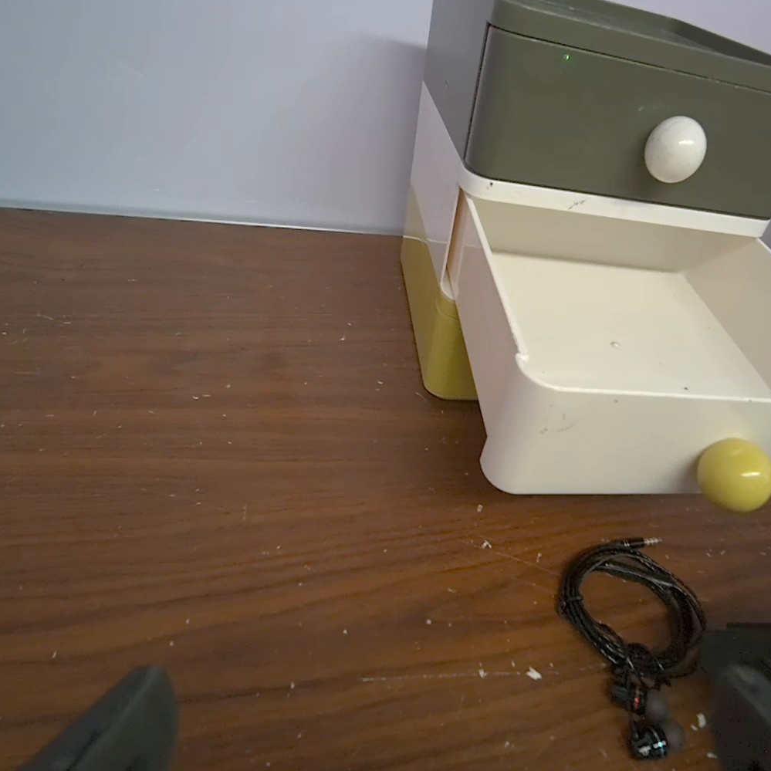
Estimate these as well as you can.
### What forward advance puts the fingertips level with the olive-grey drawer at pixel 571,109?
Roughly 22.4 centimetres

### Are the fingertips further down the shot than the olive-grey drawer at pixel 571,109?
Yes

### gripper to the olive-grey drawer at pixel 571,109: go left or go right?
Right

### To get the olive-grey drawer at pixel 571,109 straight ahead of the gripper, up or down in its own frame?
Up

